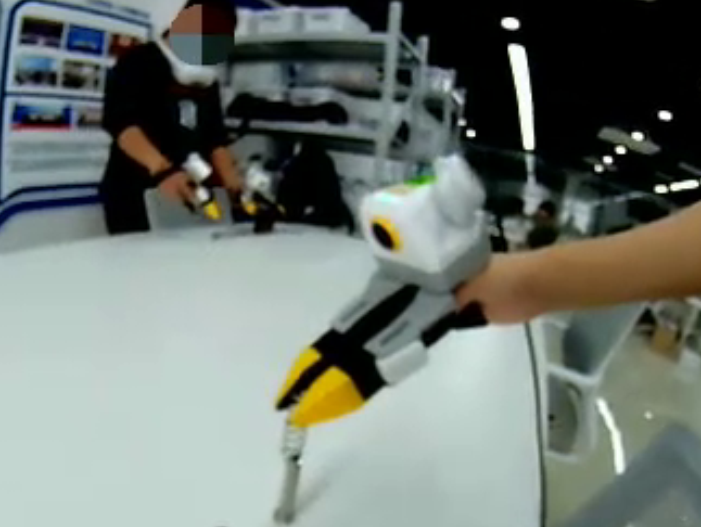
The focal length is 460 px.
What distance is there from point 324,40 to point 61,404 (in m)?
2.45

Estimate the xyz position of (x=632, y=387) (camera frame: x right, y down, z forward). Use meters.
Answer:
(2.124, 0.746, 2.840)

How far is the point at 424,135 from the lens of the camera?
332.6 cm

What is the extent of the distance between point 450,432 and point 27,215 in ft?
7.60

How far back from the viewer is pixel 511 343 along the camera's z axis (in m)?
0.86

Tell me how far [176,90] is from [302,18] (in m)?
1.48

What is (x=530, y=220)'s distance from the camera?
478.0 cm

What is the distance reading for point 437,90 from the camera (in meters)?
3.21

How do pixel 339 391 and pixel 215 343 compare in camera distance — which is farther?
pixel 215 343

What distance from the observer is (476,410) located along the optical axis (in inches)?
21.78

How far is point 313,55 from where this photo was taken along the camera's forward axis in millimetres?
2776

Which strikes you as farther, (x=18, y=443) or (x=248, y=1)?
(x=248, y=1)

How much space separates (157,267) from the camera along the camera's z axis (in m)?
0.95

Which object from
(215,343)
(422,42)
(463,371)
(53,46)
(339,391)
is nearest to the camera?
(339,391)

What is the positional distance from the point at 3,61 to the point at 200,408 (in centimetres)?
219.5

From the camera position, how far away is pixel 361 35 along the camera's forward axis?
225.8cm

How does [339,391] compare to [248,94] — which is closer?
[339,391]

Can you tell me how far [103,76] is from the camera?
2.19m

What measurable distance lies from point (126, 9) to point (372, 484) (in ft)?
9.26

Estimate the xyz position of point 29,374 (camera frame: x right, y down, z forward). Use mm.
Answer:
(-359, 114, 414)

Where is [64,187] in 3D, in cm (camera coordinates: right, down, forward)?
(-149.7, -47.9, 211.9)

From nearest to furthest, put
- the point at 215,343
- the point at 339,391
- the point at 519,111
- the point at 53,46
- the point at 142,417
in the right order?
the point at 339,391, the point at 142,417, the point at 215,343, the point at 53,46, the point at 519,111

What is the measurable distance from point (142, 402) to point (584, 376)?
0.95 m
